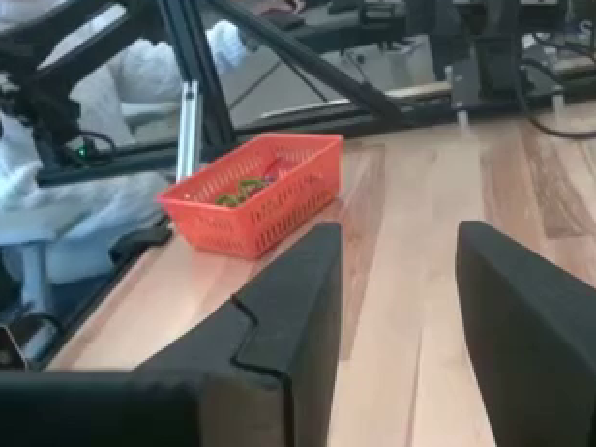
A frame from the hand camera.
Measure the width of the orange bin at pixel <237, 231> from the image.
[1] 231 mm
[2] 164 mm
[2]
